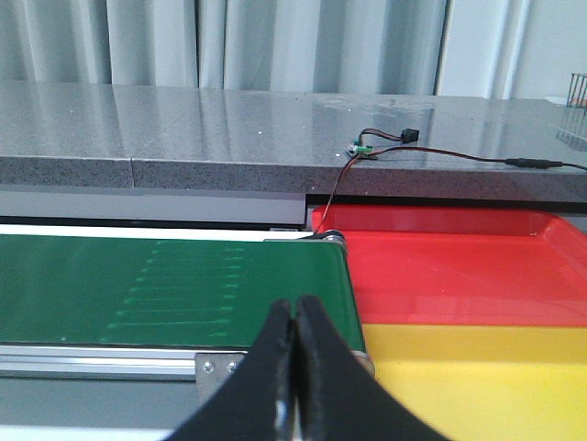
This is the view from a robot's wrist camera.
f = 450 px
pixel of the yellow tray: (477, 377)
hand lateral shift for the red tray at (459, 270): 18.6 cm right
